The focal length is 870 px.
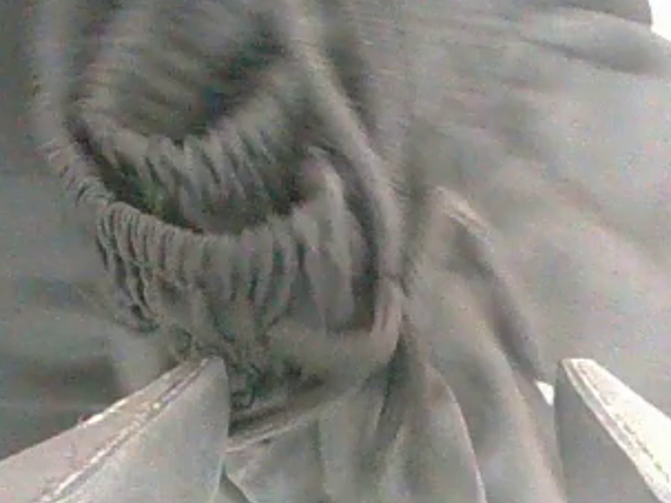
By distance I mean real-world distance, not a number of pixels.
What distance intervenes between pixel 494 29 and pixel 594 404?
144 millimetres

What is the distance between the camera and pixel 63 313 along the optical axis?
0.217m

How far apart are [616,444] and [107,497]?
6.0cm

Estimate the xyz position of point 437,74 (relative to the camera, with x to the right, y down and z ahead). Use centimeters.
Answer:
(2.8, -4.7, 23.3)

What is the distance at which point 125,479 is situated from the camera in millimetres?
106

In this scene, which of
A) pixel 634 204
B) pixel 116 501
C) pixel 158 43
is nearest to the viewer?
pixel 116 501

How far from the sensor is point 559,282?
0.242m

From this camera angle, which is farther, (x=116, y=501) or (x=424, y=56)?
(x=424, y=56)

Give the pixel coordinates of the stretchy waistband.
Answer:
(244,218)

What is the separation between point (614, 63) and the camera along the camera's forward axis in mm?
245

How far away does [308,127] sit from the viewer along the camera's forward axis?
7.59 inches

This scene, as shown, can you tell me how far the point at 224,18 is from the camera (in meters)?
0.202

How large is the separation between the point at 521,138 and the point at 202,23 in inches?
3.69

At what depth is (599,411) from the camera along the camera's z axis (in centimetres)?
11.5

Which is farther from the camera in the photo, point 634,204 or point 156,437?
point 634,204

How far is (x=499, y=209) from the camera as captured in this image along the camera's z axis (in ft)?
0.789

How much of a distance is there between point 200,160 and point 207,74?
2.5 cm

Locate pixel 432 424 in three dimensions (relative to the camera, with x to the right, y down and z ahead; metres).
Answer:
(0.024, 0.043, 0.213)
